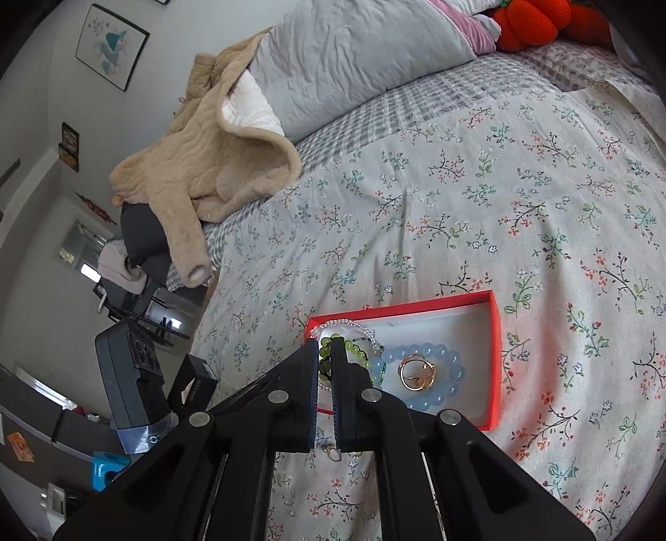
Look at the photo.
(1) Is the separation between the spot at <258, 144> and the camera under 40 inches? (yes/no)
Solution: yes
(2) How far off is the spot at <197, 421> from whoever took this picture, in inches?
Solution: 2.4 inches
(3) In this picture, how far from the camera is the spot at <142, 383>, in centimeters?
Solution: 11.5 centimeters
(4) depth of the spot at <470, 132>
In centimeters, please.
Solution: 27.9 centimeters
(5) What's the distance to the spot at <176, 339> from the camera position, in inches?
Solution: 88.7 inches
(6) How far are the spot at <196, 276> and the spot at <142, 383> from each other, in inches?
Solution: 33.0 inches
